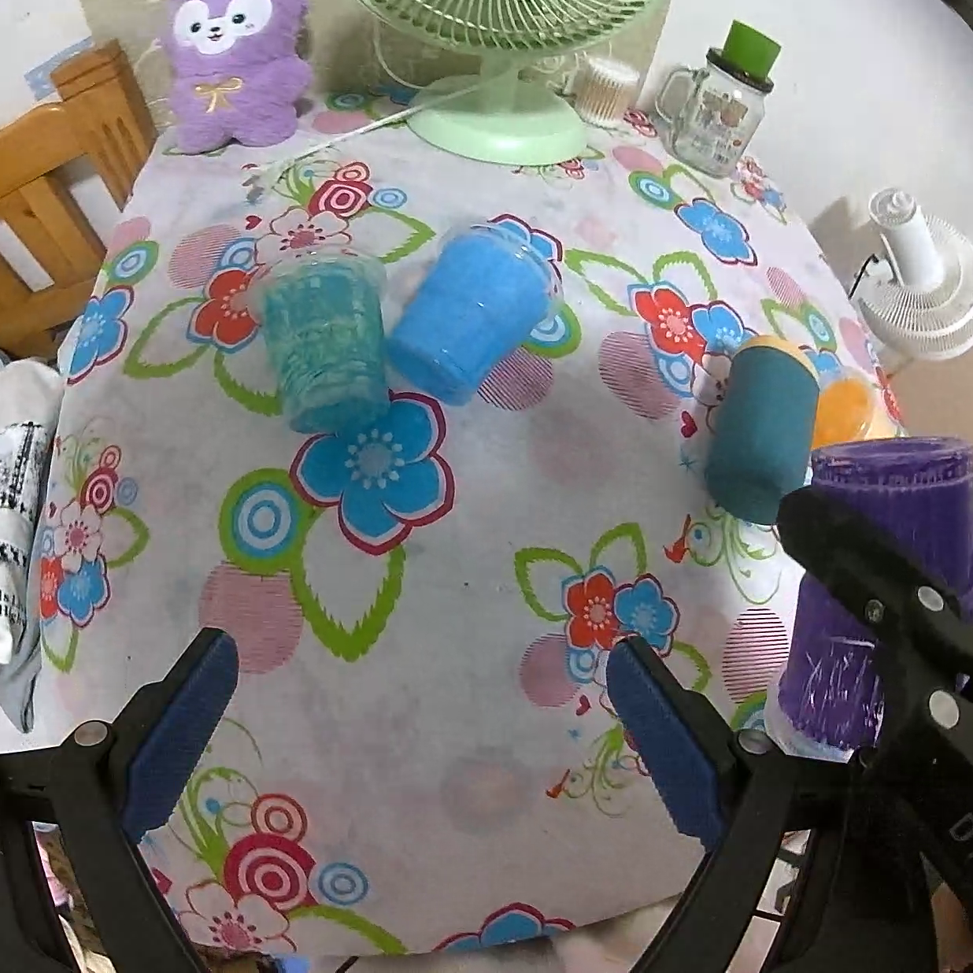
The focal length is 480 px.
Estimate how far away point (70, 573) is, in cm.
23.4
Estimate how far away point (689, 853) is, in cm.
19.3
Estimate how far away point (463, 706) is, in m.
0.223
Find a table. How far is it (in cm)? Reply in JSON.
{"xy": [493, 800], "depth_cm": 20.8}
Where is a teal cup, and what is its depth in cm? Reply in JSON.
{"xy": [328, 344], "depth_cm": 21.4}
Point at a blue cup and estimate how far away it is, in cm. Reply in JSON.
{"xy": [466, 316], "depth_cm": 22.1}
